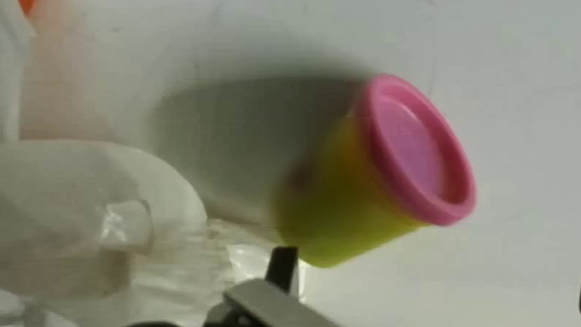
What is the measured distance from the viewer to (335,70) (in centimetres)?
20.3

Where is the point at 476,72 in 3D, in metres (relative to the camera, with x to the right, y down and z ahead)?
(0.067, -0.033, 0.188)

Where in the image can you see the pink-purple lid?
(420,152)

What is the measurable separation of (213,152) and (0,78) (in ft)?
0.265

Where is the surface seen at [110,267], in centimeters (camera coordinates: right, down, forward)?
(-6.5, 3.8, 20.0)

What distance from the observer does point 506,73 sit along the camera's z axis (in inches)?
7.28

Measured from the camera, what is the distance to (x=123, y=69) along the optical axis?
0.231m

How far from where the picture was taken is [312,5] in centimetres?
19.9

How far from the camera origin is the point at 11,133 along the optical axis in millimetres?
190

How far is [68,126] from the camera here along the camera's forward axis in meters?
0.247

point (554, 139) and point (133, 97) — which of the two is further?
point (133, 97)

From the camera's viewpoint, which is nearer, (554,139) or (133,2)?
(554,139)

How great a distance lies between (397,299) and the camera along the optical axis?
0.749ft

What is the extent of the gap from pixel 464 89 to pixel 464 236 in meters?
0.061

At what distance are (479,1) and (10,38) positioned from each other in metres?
0.152

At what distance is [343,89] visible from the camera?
8.02 inches

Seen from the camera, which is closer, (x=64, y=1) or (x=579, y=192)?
(x=579, y=192)

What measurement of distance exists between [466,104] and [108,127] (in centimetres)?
15.2
